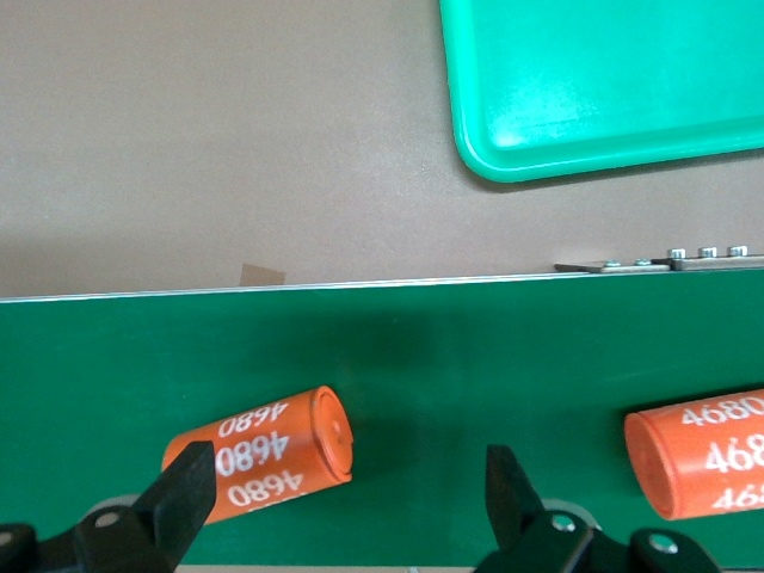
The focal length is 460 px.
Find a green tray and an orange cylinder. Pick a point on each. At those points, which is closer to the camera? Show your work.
Green tray: at (579, 86), depth ≈ 27.6 cm
Orange cylinder: at (282, 450), depth ≈ 20.1 cm
Compare the depths: 20.1 < 27.6
Answer: orange cylinder
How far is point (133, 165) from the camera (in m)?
0.305
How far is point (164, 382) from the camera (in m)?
0.240
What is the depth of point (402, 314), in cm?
22.8
